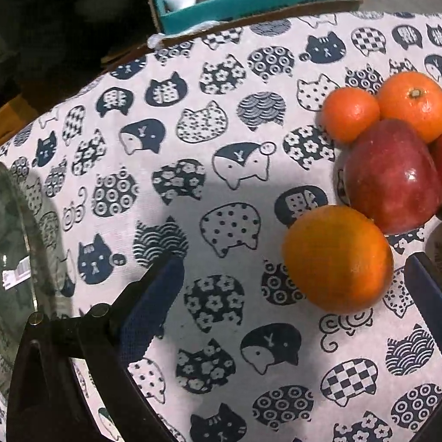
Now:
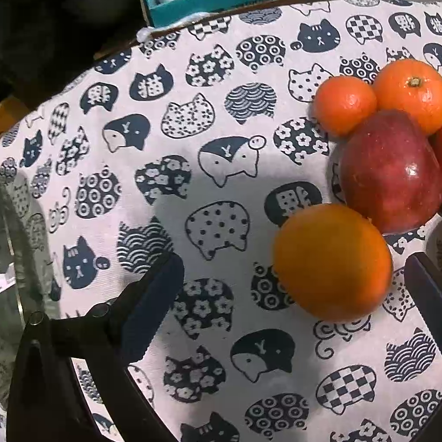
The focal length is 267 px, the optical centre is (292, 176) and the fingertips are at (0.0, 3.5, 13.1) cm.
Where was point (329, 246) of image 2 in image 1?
[334, 245]
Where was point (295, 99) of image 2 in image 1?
[303, 108]
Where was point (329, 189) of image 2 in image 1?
[334, 193]
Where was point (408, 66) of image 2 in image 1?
[410, 78]
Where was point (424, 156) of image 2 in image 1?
[422, 162]
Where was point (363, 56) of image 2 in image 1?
[367, 67]
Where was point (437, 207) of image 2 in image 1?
[434, 210]
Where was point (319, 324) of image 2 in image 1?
[324, 319]
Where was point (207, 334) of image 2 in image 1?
[219, 327]
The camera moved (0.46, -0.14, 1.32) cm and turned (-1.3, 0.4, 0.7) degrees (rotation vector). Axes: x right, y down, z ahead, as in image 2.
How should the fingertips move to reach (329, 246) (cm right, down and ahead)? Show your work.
Same point in image 1: (334, 245)
Lens distortion: small
Without the rotation = (334, 245) rotated by (1.3, -0.4, -0.7) degrees = (333, 238)
Disparity in y = 238 - 246 = -8 px, too small to triangulate
Depth by eye ≈ 11.0 cm
Right of the camera = (x - centre x) · depth / focal length = (329 - 292) · 11.0 / 267 = 1.5 cm
Down from the camera = (y - centre y) · depth / focal length = (246 - 176) · 11.0 / 267 = 2.9 cm
Offset = (right, down, depth) - fingertips = (1.5, 2.9, 11.0) - (0.0, 3.5, 13.1) = (1.5, -0.6, -2.1) cm
Would closing now pinch that exact spot? maybe
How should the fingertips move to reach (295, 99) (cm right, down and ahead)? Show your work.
Same point in image 1: (303, 108)
Lens distortion: small
Without the rotation = (303, 108) rotated by (1.3, -0.4, -0.7) degrees = (300, 101)
Disparity in x = 300 - 295 = 5 px, too small to triangulate
Depth by eye ≈ 20.4 cm
Right of the camera ≈ 0.2 cm
Down from the camera ≈ -6.1 cm
Offset = (right, down, depth) - fingertips = (0.2, -6.1, 20.4) - (0.0, 3.5, 13.1) = (0.2, -9.6, 7.3) cm
Would closing now pinch that exact spot? no
